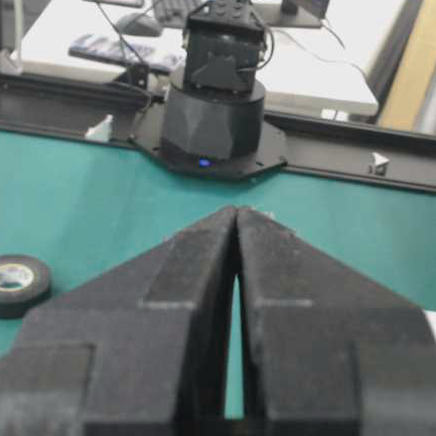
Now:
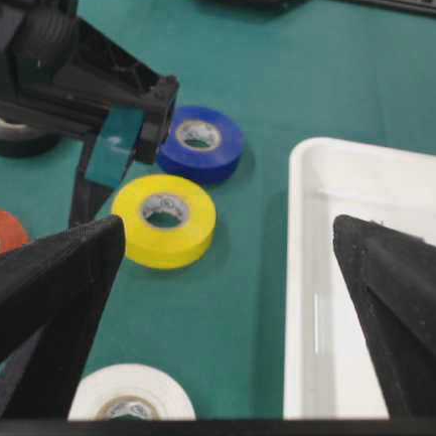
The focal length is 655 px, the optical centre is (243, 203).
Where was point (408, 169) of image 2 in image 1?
hidden
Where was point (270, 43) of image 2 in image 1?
hidden
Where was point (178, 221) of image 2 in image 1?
hidden
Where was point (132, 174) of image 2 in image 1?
hidden
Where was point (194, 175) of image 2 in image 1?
hidden
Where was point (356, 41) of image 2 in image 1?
[318, 209]
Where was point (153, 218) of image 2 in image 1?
hidden
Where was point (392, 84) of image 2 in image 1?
[352, 245]
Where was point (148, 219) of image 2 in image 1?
hidden
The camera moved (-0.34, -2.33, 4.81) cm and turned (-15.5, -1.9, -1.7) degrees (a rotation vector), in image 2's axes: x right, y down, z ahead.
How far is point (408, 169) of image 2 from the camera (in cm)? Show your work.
In image 1: hidden, so can't triangulate
Depth ~ 50.8 cm
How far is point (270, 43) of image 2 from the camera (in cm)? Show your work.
In image 1: hidden, so can't triangulate
Depth ~ 64.7 cm
